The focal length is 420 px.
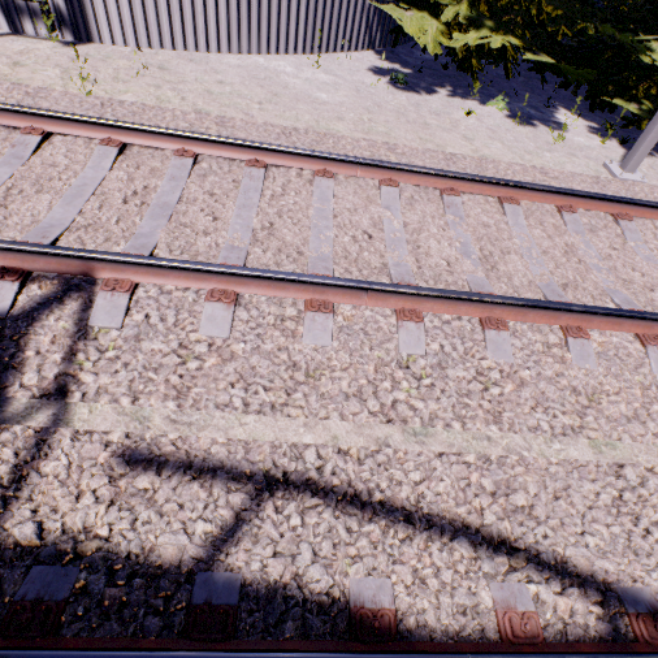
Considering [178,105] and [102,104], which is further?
[178,105]

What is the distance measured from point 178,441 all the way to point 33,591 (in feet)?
3.09

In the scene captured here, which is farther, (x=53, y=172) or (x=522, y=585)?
(x=53, y=172)

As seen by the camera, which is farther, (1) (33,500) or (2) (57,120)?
(2) (57,120)

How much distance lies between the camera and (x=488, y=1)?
22.2 ft

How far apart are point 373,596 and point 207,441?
1.33m

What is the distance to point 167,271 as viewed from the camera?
3326mm

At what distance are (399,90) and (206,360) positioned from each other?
6.70 metres

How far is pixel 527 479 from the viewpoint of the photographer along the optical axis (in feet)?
9.38

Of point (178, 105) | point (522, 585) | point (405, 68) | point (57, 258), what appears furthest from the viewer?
point (405, 68)

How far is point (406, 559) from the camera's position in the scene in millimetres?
2383

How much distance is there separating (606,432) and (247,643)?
114 inches

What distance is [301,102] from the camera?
645 centimetres

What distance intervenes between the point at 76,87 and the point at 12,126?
1.55 m

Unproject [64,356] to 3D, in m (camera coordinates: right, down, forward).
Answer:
(-1.83, 0.18, 2.98)

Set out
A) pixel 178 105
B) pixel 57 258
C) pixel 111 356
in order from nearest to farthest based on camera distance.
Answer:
1. pixel 111 356
2. pixel 57 258
3. pixel 178 105

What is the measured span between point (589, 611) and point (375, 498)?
129 cm

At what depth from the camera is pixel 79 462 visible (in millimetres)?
2570

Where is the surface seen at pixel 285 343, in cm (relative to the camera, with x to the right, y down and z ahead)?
(-33, 11, 326)

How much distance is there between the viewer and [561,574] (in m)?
2.42

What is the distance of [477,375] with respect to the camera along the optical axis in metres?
3.35

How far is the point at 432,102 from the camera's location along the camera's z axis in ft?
23.9

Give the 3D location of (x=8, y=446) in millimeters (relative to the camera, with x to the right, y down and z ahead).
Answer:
(-1889, 687, 2588)
